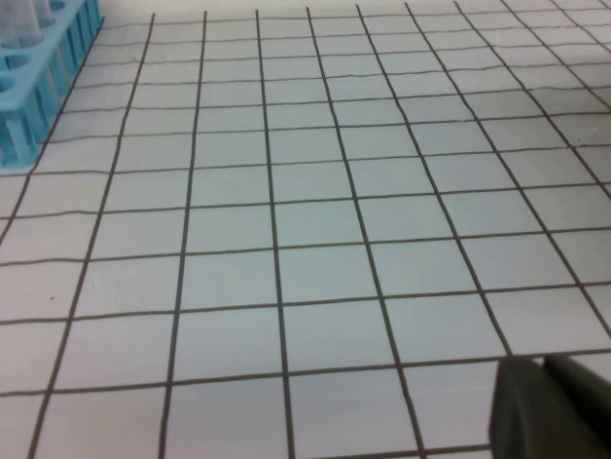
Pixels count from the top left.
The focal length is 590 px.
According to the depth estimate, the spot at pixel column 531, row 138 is 37.9 centimeters from the camera.
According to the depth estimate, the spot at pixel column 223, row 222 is 30.9 centimeters from the camera.
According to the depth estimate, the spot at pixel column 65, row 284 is 27.3 centimeters from the camera.
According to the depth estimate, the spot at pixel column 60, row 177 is 33.3 centimeters from the camera.
